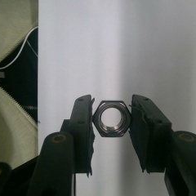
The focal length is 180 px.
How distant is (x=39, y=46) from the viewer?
0.726 feet

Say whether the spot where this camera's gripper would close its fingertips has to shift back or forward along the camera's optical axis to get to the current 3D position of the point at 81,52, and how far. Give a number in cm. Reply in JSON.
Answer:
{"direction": "forward", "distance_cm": 11.0}

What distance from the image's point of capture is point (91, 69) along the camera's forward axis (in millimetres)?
224

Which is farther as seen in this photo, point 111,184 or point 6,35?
point 6,35

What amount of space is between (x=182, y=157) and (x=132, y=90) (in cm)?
16.8

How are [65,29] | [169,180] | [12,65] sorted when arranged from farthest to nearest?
[12,65] → [65,29] → [169,180]

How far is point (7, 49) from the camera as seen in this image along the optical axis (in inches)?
9.60

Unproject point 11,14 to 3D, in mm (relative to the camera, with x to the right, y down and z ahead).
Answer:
(-135, -130, 273)

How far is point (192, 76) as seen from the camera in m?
0.225

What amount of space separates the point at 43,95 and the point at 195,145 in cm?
19.2

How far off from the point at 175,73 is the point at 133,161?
0.125 metres

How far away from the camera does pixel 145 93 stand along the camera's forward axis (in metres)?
0.226

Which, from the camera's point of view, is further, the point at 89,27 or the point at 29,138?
the point at 29,138

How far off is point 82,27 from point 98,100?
0.306ft

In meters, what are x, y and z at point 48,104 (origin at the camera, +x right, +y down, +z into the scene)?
(-0.063, 0.008, 0.225)

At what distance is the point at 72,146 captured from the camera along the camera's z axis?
0.215ft

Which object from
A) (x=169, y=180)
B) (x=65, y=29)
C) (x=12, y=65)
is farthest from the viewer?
(x=12, y=65)

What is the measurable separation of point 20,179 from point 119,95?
0.576ft

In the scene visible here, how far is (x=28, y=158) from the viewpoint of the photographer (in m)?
0.259

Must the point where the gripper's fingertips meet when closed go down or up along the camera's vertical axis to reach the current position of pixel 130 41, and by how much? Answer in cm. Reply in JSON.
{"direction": "up", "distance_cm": 7.8}

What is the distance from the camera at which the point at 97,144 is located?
0.752 ft

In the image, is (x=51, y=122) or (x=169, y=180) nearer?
(x=169, y=180)

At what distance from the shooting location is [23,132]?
249 millimetres

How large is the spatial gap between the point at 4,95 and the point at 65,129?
0.616ft

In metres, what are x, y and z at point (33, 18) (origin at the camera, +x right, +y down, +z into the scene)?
(-0.097, -0.121, 0.267)

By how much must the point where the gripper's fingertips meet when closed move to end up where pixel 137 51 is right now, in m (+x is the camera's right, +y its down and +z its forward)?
(0.042, -0.064, 0.110)

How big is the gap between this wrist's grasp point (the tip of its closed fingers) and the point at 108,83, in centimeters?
11.5
